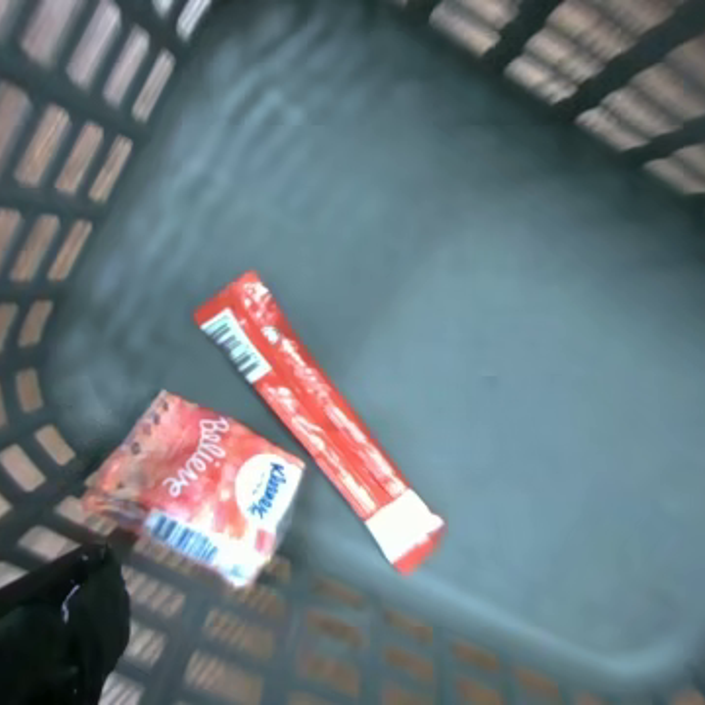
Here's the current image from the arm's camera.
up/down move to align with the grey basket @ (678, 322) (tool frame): 51 millimeters down
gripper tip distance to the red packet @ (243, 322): 207 millimeters
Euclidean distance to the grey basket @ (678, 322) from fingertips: 252 millimeters
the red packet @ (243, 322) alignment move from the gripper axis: 83 millimeters left, 38 millimeters down
